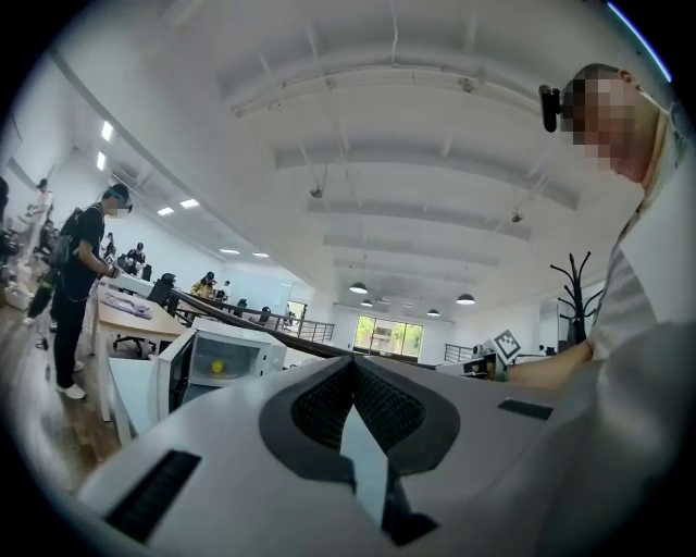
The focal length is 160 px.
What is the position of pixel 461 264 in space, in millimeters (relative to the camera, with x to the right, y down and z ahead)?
(3493, -397, 4558)

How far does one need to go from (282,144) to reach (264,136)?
1.034ft

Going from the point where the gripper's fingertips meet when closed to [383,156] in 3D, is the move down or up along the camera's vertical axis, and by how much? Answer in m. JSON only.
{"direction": "up", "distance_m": 1.880}

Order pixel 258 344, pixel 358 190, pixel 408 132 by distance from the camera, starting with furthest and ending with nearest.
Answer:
pixel 358 190 → pixel 408 132 → pixel 258 344

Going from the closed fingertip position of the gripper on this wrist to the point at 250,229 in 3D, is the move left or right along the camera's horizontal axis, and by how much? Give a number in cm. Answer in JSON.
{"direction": "left", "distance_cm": 165.5}

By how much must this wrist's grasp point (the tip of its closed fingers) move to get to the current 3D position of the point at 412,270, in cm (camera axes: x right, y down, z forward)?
(224.1, -31.3, 555.1)

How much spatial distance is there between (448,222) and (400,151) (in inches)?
74.41

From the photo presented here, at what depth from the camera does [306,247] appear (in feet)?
14.233

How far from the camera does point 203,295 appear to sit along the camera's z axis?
2762mm

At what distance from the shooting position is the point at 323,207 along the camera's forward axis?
12.088ft

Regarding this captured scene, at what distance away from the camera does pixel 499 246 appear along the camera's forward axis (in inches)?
131.65

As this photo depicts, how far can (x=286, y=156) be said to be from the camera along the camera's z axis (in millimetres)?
2402

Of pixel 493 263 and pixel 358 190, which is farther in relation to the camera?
pixel 493 263

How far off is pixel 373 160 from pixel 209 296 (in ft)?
13.358

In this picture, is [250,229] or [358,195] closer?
[250,229]

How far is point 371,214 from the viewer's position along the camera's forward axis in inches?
138.91

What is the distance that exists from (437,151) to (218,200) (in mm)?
3134

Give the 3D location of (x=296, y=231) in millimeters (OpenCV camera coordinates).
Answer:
(-1287, -1119, 3769)

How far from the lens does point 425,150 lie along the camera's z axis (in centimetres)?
190.7

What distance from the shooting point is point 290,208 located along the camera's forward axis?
3369 mm

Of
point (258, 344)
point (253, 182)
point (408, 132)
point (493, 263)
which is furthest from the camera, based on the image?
point (493, 263)

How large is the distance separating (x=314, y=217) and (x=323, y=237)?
1018 millimetres

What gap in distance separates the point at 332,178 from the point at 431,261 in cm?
379.5

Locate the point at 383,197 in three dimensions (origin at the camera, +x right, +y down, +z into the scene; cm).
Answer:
(68.8, -165.0, 314.7)

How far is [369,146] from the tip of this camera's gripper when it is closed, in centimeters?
282.1

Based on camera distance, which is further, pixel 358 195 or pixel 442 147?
pixel 358 195

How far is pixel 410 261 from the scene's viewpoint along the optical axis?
5.163 meters
